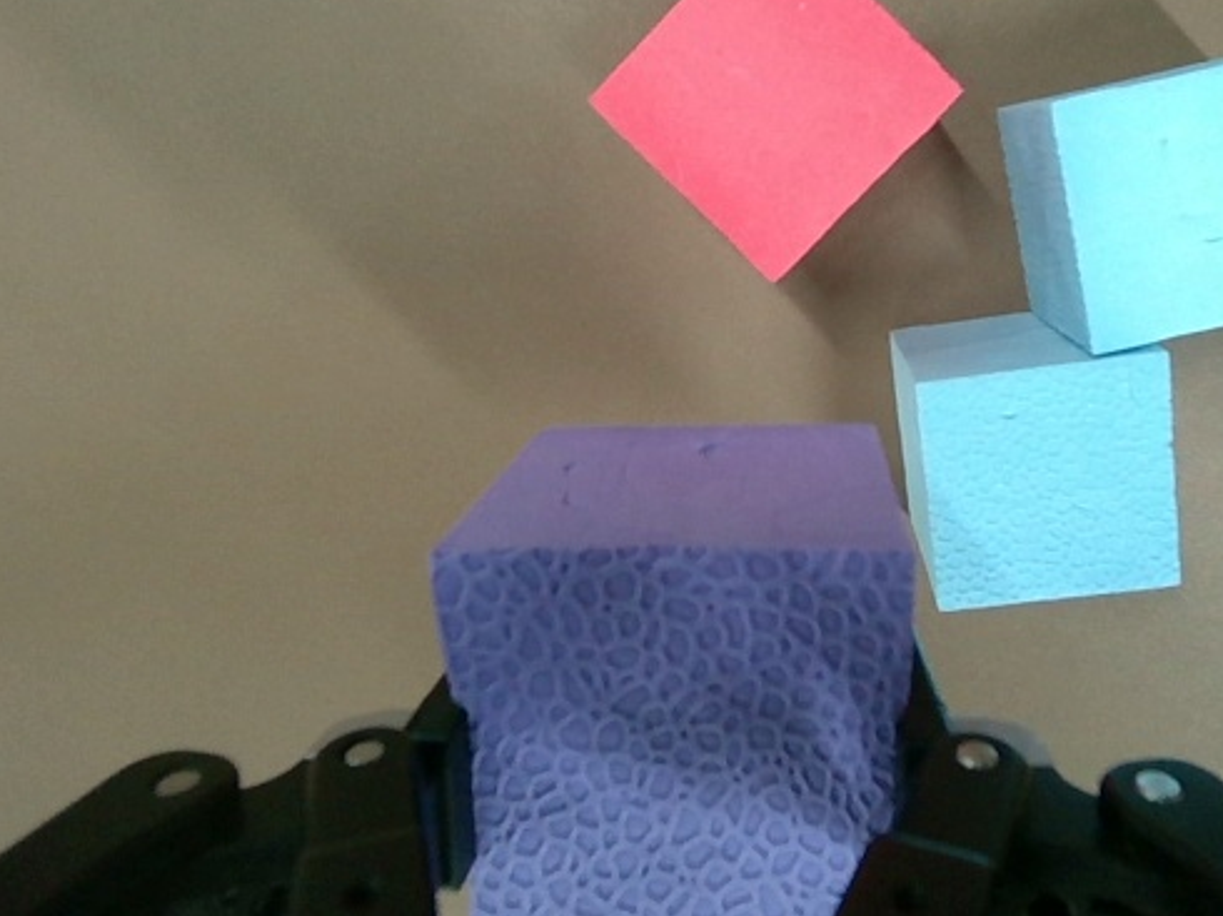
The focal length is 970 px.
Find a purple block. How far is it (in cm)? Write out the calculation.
Position in the image: (680, 640)
Opposite edges: (450, 673), (909, 673)
Size in pixels = 909 − 450 = 459 px
True size ≈ 5.9 cm
Depth = focal length × true size / size in pixels = 970 × 5.9 / 459 = 12.5 cm
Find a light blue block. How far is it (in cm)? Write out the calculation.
Position in the image: (1179, 195)
Opposite edges: (1155, 77), (1211, 328)
Size in pixels = √((1211 − 1155)² + (328 − 77)²) = 257 px
True size ≈ 5.9 cm
Depth = focal length × true size / size in pixels = 970 × 5.9 / 257 = 22.3 cm
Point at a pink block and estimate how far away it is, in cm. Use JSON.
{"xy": [779, 91], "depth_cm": 21.8}
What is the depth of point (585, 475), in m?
0.150
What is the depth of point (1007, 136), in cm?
26.7
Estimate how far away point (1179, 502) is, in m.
0.294
